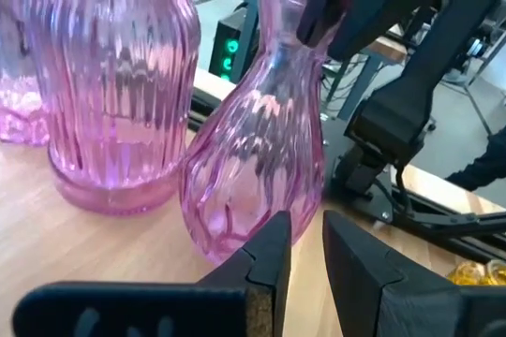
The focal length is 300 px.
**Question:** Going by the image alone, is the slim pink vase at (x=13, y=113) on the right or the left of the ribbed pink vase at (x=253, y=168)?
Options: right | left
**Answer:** left

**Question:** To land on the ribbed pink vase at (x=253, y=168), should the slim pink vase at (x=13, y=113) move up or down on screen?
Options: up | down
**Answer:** down

